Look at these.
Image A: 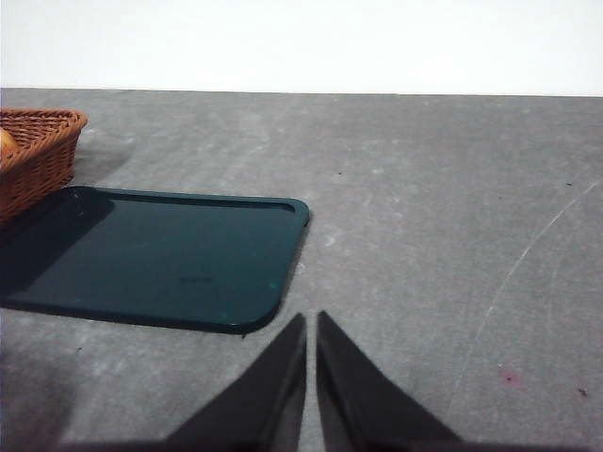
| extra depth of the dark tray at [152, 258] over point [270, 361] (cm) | 25 |
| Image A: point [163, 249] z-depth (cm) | 35 |
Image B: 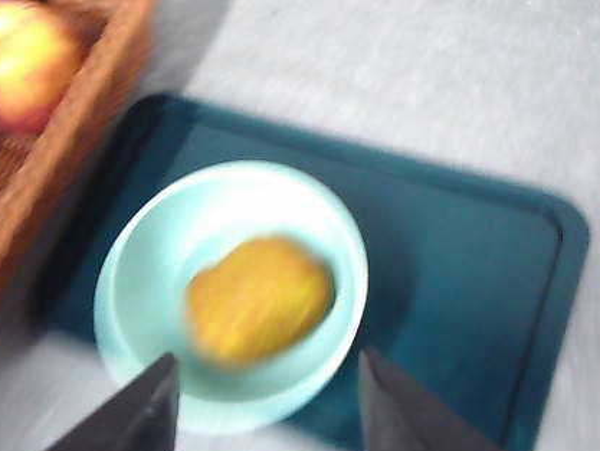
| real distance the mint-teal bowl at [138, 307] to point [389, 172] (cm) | 15 |
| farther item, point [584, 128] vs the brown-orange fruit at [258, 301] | point [584, 128] |
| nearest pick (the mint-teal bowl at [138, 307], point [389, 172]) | mint-teal bowl at [138, 307] |
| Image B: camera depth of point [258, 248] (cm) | 31 |
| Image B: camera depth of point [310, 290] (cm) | 30 |
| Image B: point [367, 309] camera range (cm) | 33 |
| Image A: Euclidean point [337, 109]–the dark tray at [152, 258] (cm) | 40 |
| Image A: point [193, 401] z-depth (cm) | 24 |
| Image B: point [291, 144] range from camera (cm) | 38 |
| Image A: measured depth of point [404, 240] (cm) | 35 |
